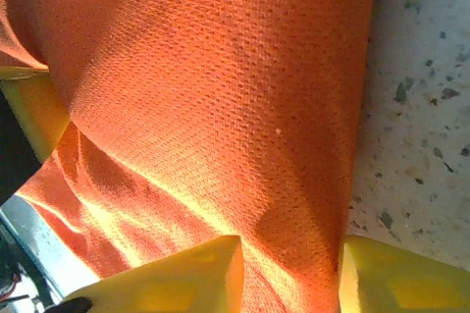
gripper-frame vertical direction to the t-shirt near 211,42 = Up.
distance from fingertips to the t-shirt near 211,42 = 2.1 in.
